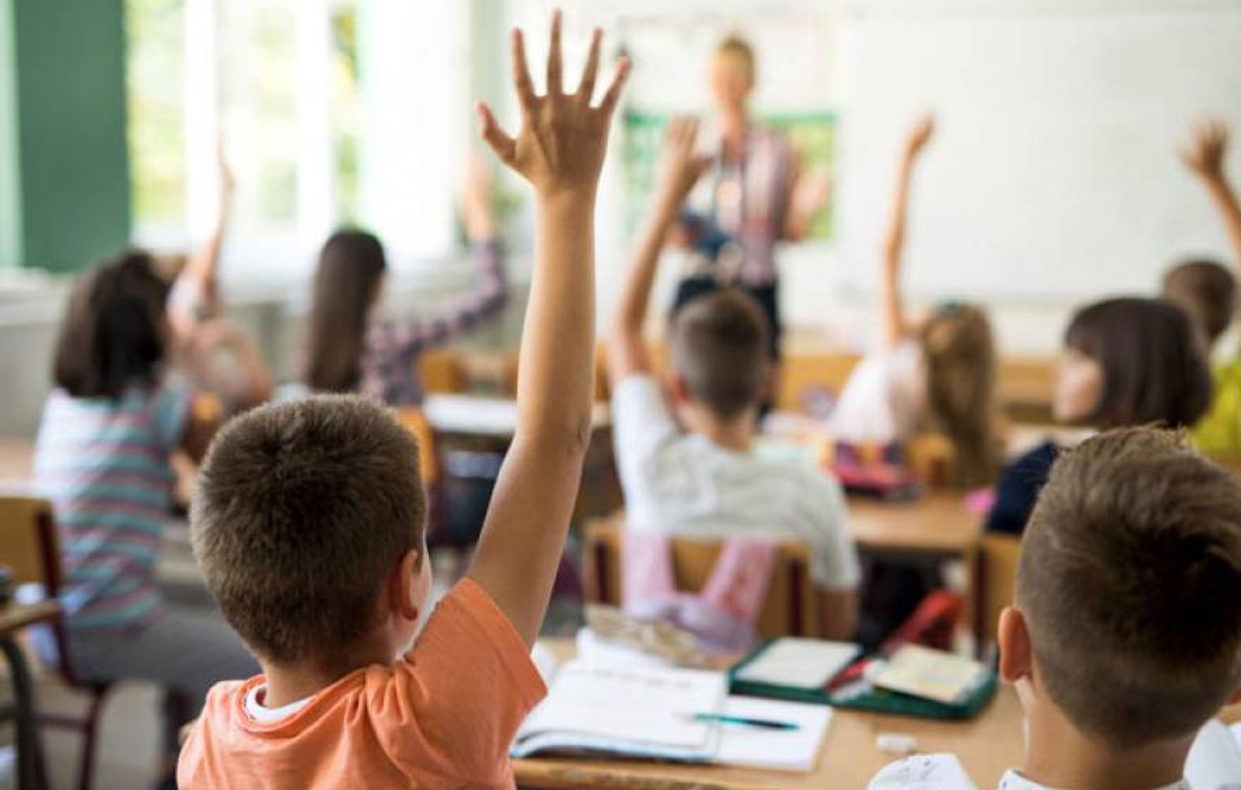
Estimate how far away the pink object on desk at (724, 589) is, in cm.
263.9
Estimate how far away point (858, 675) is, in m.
1.95
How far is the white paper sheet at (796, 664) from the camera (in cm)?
207.0
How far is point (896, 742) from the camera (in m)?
1.80
